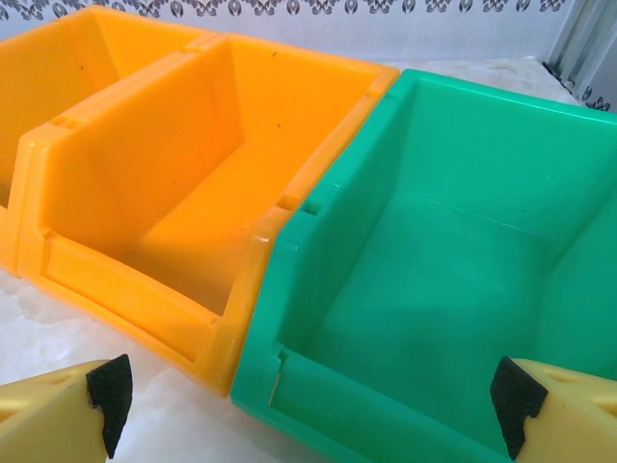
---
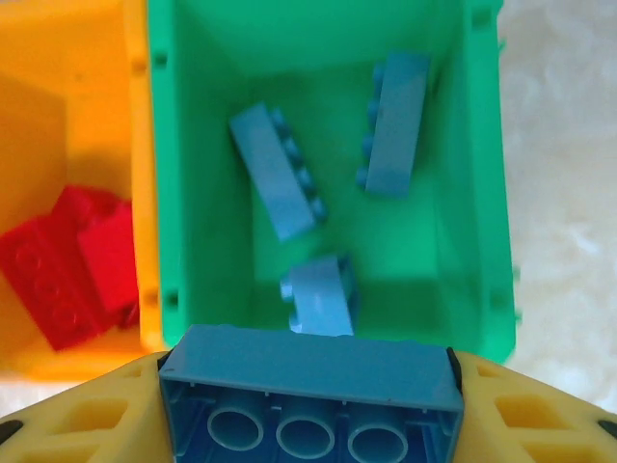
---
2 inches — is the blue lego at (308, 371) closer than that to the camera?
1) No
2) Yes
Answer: 1) No
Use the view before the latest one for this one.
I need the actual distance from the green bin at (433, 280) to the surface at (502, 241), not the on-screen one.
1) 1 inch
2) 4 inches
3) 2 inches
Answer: 3) 2 inches
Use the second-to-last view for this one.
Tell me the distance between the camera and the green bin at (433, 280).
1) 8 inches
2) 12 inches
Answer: 1) 8 inches
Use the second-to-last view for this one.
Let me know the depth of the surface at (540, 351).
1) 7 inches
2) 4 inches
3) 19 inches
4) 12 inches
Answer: 1) 7 inches
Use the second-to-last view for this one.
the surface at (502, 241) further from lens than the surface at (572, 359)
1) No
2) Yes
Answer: 2) Yes
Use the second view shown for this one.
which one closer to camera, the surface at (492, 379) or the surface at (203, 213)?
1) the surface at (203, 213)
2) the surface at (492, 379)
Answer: 2) the surface at (492, 379)
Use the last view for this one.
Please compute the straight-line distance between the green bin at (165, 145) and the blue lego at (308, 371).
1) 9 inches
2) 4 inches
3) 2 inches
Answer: 2) 4 inches
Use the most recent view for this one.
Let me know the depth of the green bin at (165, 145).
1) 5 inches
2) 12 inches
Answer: 1) 5 inches
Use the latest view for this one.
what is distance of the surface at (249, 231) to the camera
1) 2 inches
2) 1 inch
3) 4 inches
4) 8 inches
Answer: 4) 8 inches
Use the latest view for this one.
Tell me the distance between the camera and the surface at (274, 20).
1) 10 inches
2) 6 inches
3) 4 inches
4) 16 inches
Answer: 2) 6 inches
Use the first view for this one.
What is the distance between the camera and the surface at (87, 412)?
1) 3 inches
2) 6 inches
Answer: 1) 3 inches
